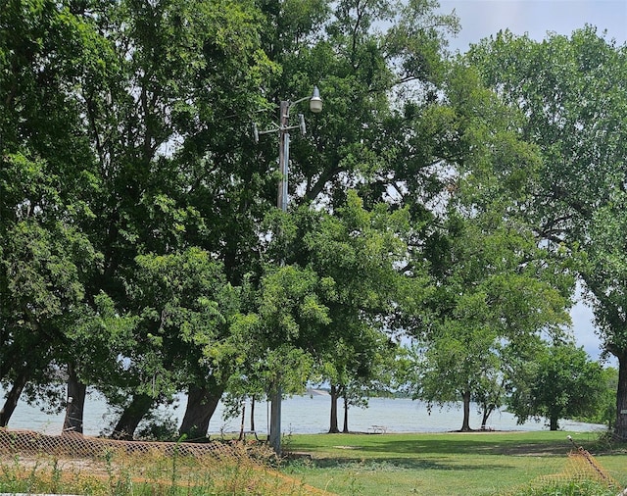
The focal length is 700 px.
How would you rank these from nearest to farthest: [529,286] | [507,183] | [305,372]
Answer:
[305,372] → [529,286] → [507,183]

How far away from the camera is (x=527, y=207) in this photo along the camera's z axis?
86.0ft

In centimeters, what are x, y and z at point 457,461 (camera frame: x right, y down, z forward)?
(392, 581, 1905)

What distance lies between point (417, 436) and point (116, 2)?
28087 millimetres

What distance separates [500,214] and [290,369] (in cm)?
928

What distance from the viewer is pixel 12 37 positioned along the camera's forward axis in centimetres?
1492

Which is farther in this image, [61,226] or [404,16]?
[404,16]

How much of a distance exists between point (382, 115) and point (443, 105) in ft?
6.01

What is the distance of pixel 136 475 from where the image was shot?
8.62m

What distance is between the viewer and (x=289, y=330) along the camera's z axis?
49.2ft

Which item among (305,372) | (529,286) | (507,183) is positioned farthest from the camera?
(507,183)

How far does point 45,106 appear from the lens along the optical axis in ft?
55.1

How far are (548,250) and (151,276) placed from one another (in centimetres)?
1374

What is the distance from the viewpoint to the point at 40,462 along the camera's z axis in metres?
9.44

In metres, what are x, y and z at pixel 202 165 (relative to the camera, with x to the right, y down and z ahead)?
(-3.15, -2.35, 19.78)

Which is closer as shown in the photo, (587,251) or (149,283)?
(149,283)

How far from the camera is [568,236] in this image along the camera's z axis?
26.5 meters

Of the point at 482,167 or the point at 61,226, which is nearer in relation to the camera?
the point at 61,226

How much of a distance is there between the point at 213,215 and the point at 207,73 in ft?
12.4

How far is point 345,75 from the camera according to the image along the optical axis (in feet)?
65.7

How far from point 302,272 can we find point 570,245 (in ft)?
41.2

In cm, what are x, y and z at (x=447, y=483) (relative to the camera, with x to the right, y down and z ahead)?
(248, 436, 1293)

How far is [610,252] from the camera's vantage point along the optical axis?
2297 cm
